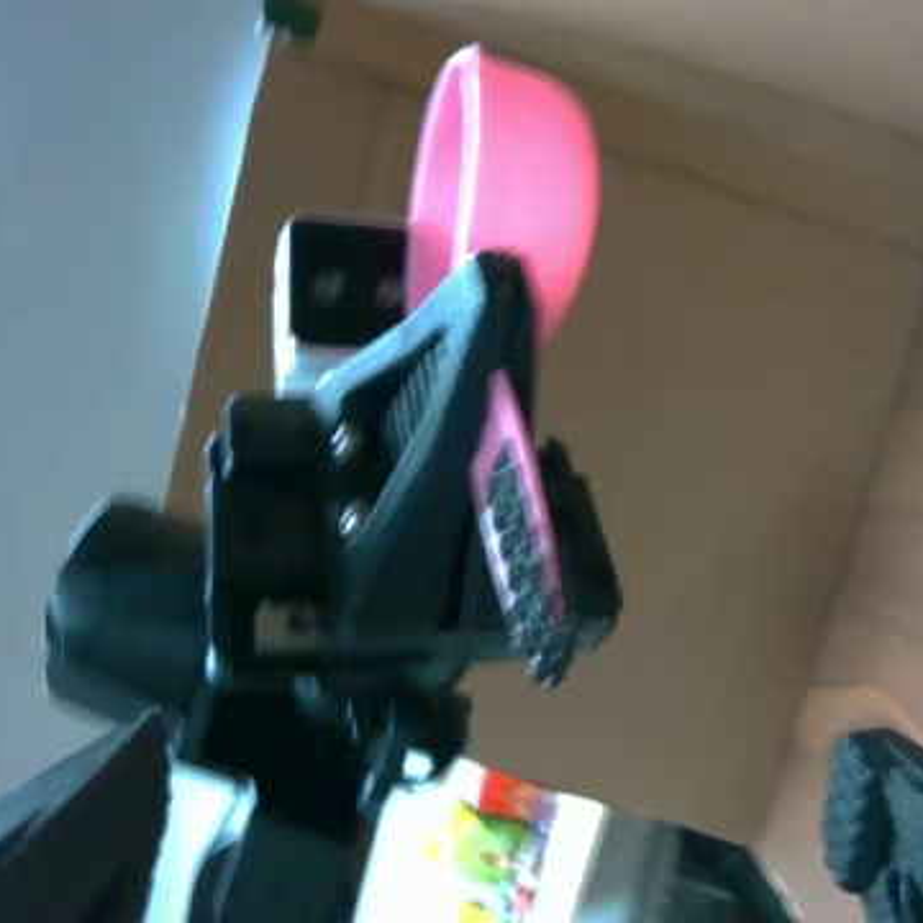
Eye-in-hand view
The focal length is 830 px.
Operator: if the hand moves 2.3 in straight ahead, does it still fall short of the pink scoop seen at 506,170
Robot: yes
